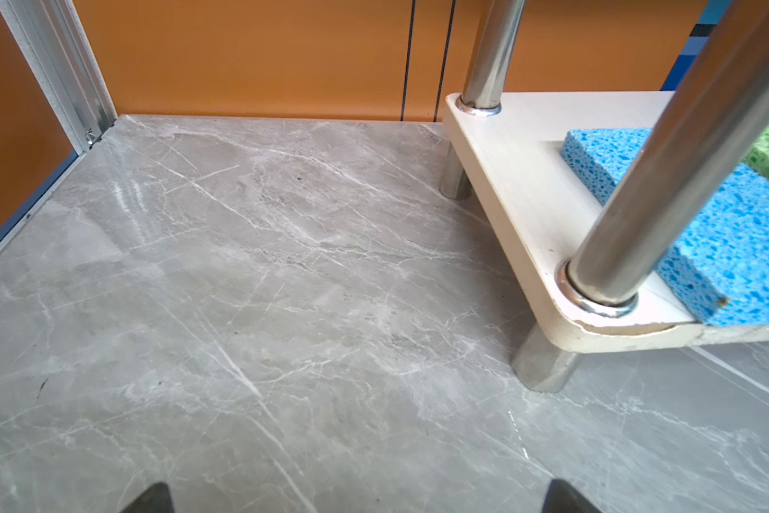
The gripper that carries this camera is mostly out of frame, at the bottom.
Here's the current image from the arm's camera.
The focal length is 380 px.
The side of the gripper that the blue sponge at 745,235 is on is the right.
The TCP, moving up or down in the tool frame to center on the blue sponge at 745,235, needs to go 4 centimeters up.
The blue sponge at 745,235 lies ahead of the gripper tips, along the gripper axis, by 8 centimeters.
